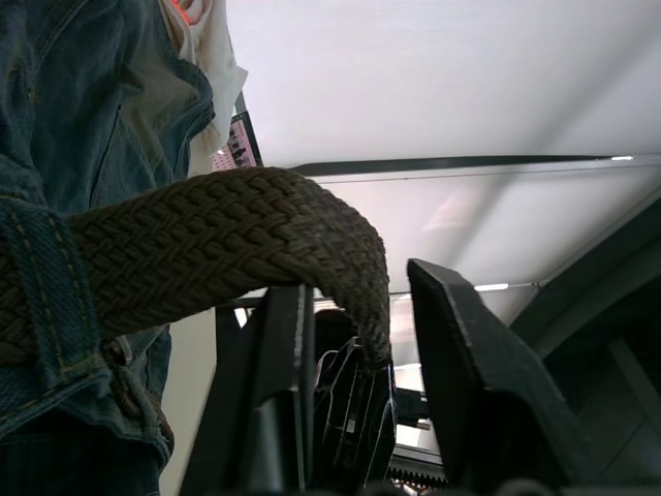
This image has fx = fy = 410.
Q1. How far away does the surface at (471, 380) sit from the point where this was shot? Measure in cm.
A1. 6.2

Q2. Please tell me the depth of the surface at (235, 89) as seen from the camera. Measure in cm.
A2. 67.0

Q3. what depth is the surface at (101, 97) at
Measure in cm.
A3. 27.6

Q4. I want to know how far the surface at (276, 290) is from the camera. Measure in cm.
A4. 8.0

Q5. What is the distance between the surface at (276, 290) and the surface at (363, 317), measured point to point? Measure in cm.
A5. 2.0

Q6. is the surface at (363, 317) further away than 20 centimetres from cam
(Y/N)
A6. N

